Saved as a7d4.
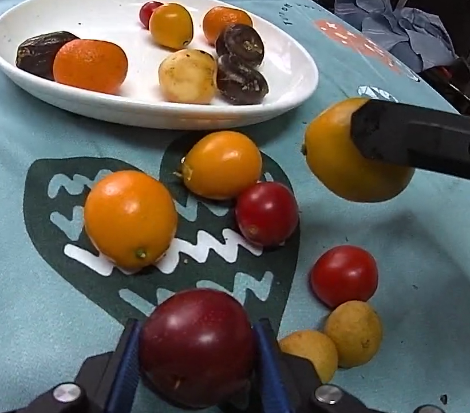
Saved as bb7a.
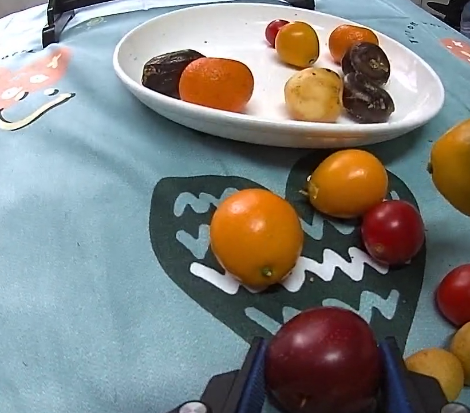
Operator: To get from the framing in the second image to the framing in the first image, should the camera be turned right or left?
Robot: right
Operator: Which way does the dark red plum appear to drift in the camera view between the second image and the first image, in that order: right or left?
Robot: left
